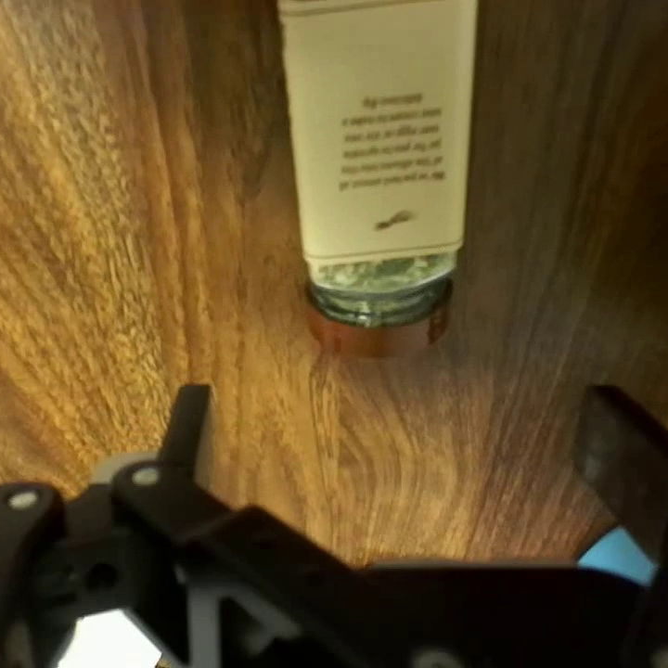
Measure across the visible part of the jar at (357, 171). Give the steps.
Real span ≈ 4.2 cm
Edge pixels: (295, 171), (468, 171)
Span in pixels = 468 - 295 = 173 px
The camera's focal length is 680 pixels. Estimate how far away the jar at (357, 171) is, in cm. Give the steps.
Distance from the camera = focal length × real span / span in pixels = 680 × 4.2 / 173 = 16.5 cm
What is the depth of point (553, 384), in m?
0.266
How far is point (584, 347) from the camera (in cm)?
25.6
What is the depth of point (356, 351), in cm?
19.7
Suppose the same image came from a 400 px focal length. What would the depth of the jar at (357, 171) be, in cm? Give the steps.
Distance from the camera = focal length × real span / span in pixels = 400 × 4.2 / 173 = 9.7 cm
